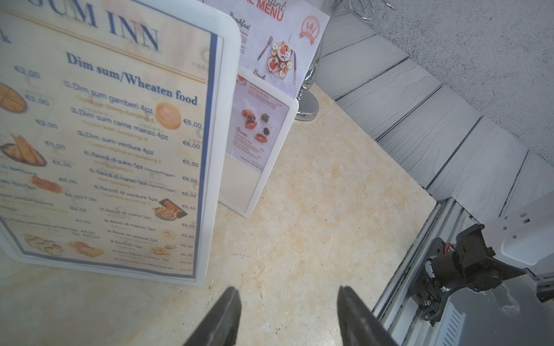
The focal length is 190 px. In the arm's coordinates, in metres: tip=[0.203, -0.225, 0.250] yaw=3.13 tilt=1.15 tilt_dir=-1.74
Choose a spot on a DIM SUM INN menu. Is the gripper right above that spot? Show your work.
DIM SUM INN menu: pixel (106, 76)
Going straight down, the gripper lands at: (229, 325)
Gap right in the picture ≈ -0.127 m
Gap up in the picture ≈ 0.117 m
Picture right, in the arm's axes = (cos(yaw), sin(yaw)) = (cos(3.13), sin(3.13)) = (-1.000, 0.012)
Picture up, in the arm's axes = (-sin(yaw), cos(yaw)) = (-0.012, -1.000)
Move = gap right × picture right + gap up × picture up = -0.127 × (-1.000, 0.012) + 0.117 × (-0.012, -1.000) = (0.126, -0.119) m
New position = tip + move = (0.203, -0.225) + (0.126, -0.119) = (0.329, -0.344) m
Length of the move = √(0.126² + (-0.119)²) = 0.173 m
Lined up (within 0.02 m)? 0.173 ≥ 0.02, so no
